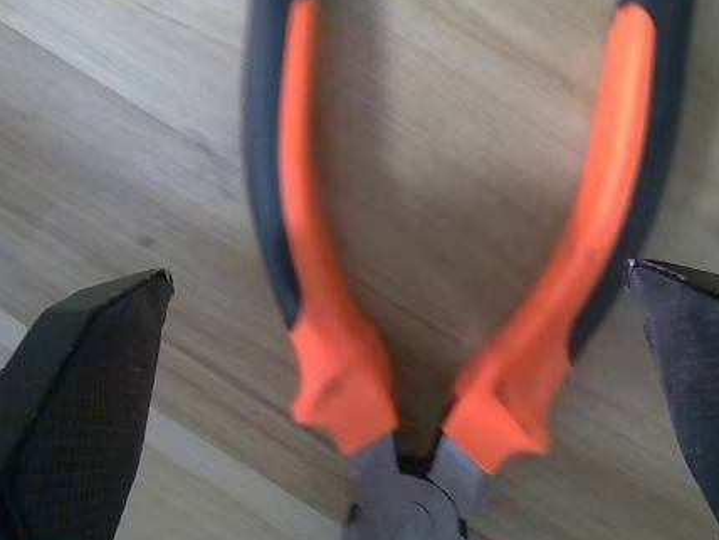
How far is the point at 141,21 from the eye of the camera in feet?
0.45

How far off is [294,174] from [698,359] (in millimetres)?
75

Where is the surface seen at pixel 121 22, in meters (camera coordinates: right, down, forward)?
(-0.051, -0.053, 0.138)

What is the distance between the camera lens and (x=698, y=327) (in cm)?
8.6

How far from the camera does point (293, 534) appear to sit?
15.4 centimetres

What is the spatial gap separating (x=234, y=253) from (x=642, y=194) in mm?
83

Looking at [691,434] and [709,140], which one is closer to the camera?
[691,434]

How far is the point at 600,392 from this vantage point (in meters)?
0.14

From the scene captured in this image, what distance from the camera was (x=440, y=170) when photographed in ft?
0.45

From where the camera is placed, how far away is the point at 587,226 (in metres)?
0.12

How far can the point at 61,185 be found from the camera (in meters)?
0.14

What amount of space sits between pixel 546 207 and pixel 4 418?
10.6 cm

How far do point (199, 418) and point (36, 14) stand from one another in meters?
0.10

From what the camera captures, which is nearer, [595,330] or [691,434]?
[691,434]

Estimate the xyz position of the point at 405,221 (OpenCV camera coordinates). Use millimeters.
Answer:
(10, -10, 139)

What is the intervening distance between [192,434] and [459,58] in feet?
0.33

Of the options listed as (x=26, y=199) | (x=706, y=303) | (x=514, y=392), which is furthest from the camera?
(x=26, y=199)

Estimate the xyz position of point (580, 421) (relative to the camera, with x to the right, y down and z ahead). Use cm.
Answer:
(4.6, 3.2, 14.2)

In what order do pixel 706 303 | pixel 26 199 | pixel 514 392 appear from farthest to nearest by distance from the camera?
pixel 26 199, pixel 514 392, pixel 706 303

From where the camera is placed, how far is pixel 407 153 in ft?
0.45

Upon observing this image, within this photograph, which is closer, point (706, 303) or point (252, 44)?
point (706, 303)

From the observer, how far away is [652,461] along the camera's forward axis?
14.3cm
